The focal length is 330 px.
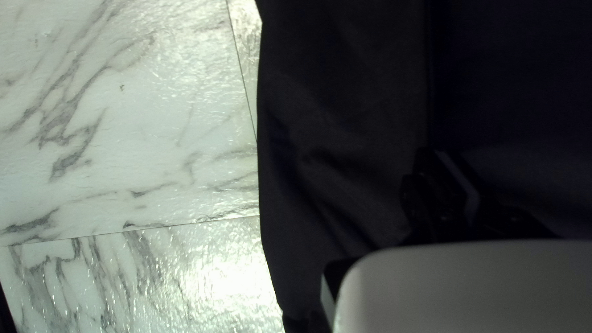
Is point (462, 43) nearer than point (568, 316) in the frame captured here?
No

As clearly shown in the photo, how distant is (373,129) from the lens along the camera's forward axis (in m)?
0.193

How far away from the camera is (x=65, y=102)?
0.872 feet

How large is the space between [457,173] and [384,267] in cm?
7.3

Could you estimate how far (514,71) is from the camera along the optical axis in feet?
0.555

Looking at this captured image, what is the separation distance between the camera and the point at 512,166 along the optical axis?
0.177m

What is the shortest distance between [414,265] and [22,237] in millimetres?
372

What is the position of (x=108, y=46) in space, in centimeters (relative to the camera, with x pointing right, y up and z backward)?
(-13.8, 9.4, -24.4)

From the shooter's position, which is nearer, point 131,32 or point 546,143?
point 546,143

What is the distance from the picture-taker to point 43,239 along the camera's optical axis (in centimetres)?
30.4

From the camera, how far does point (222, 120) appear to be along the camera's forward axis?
22.8 cm

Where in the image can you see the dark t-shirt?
[333,138]

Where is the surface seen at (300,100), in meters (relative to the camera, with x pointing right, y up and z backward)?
(0.002, 0.045, -0.202)

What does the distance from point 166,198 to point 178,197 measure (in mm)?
12

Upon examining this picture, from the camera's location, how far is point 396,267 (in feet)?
0.237

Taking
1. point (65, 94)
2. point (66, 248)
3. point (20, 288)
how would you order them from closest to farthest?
point (65, 94)
point (66, 248)
point (20, 288)

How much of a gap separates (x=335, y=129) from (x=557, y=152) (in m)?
0.114

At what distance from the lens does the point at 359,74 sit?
0.191m
